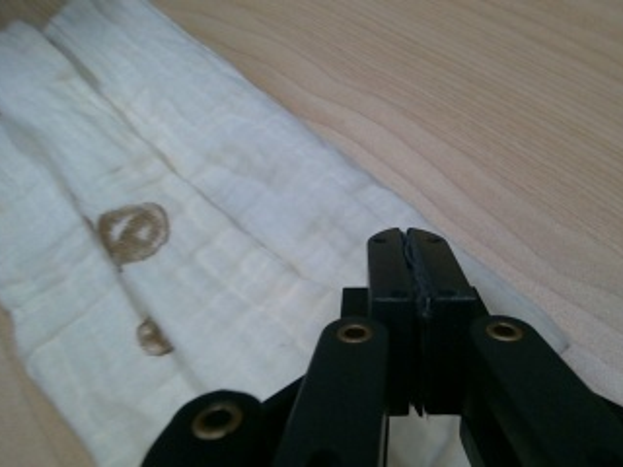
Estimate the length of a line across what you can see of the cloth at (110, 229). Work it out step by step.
True size ~ 14.3 cm
Opposite edges: (16, 333), (245, 81)
Size in pixels = sqrt((245 - 16)**2 + (333 - 81)**2) = 341 px
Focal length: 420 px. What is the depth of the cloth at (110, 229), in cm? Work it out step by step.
Distance = focal length * true size / size in pixels = 420 * 14.3 / 341 = 17.6 cm
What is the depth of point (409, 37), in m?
0.21
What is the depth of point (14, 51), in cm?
23.2
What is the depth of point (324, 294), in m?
0.14
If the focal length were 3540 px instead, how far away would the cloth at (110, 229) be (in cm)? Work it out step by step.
Distance = focal length * true size / size in pixels = 3540 * 14.3 / 341 = 148.5 cm
